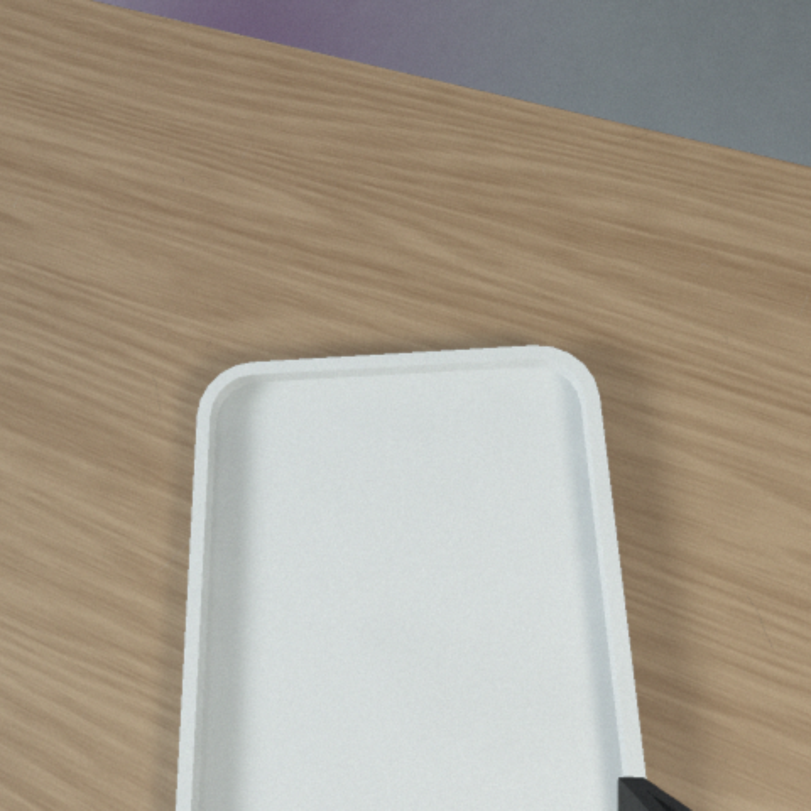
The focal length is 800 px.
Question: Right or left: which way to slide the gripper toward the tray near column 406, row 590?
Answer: right

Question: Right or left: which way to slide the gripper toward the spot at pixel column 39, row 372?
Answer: left

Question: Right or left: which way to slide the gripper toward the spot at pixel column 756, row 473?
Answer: right

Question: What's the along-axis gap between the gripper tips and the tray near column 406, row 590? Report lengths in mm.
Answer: 150mm

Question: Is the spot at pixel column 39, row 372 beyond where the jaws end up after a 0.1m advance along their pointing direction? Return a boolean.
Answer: true

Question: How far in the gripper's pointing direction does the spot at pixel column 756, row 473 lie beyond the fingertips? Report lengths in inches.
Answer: 5.8in

